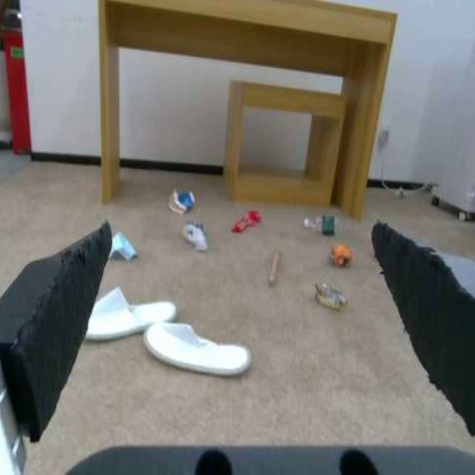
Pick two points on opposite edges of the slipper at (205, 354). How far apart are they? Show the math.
Physical size ≈ 24.5 cm
Edges: (146, 331), (244, 370)
Size in pixels = √((244 − 146)² + (370 − 331)²) = 105 px
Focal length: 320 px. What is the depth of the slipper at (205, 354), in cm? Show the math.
Distance from the camera = focal length × physical size ÷ size in pixels = 320 × 24.5 ÷ 105 = 74.7 cm
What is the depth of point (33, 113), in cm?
191.4
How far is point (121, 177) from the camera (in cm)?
186.8
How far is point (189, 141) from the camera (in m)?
2.089
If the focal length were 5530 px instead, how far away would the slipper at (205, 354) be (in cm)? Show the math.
Distance from the camera = focal length × physical size ÷ size in pixels = 5530 × 24.5 ÷ 105 = 1290.3 cm
